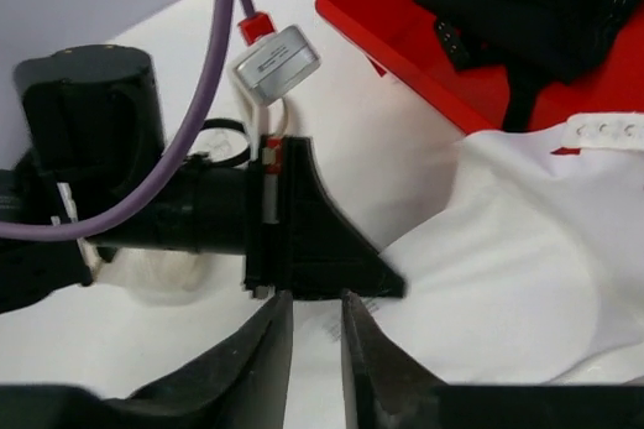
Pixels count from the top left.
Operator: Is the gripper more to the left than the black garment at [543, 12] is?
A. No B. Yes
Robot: B. Yes
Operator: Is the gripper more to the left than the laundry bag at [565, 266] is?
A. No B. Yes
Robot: B. Yes
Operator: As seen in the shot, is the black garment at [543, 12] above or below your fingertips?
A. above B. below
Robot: A. above
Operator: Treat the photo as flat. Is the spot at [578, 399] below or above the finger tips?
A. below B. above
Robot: A. below
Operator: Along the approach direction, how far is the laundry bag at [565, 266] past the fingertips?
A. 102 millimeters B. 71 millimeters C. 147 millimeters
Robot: A. 102 millimeters
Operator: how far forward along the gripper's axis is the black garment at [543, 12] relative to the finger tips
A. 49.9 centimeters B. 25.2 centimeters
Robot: B. 25.2 centimeters
